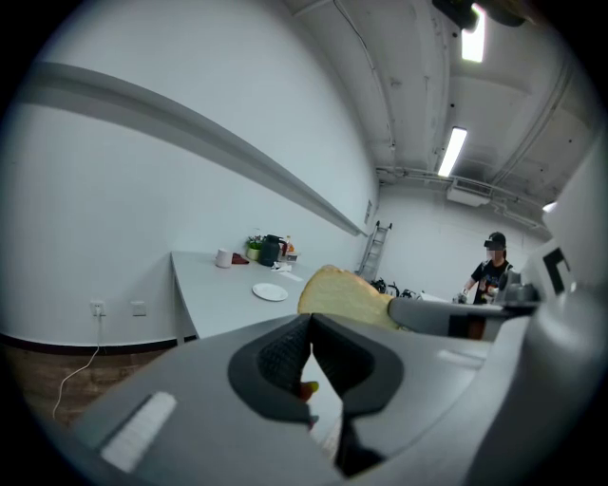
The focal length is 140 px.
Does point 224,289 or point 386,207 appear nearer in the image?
point 224,289

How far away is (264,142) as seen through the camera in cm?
79.3

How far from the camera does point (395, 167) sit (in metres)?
2.586

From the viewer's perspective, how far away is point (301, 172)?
1129mm

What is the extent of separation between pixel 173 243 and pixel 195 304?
543 millimetres

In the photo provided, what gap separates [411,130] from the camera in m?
1.741

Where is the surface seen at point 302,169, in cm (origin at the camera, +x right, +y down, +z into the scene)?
(-2.5, -62.2, 112.6)

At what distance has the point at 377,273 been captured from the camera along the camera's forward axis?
3343 millimetres

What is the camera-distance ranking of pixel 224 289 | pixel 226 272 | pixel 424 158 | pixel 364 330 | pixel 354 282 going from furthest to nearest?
pixel 424 158, pixel 226 272, pixel 224 289, pixel 354 282, pixel 364 330

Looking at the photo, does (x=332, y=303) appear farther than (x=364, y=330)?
Yes

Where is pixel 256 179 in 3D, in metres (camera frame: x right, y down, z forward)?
(-0.362, -0.473, 0.987)

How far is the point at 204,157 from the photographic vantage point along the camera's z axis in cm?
66.2

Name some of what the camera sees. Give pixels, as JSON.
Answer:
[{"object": "person", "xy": [493, 276]}]

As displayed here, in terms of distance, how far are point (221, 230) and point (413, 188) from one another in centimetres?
439.1

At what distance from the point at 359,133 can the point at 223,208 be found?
233.9cm

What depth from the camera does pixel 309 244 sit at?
1.742 m

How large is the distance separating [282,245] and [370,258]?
3065 mm

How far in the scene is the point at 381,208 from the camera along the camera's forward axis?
140.23 inches
